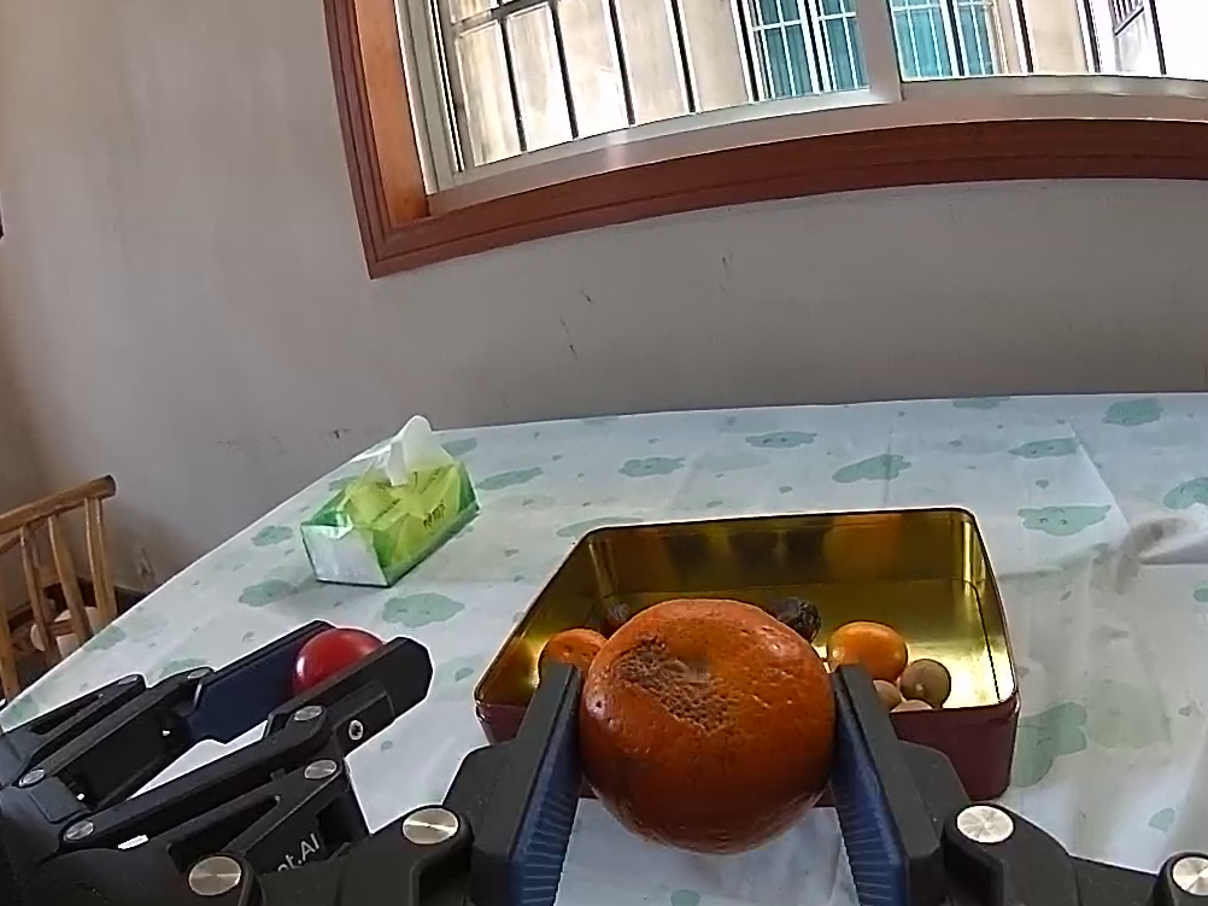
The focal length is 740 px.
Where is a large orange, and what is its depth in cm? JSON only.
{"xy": [705, 706], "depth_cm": 10.1}
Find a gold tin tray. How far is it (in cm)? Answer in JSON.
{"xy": [913, 570], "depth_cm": 42.8}
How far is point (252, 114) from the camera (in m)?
0.97
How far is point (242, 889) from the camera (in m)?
0.06
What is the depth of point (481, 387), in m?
1.04
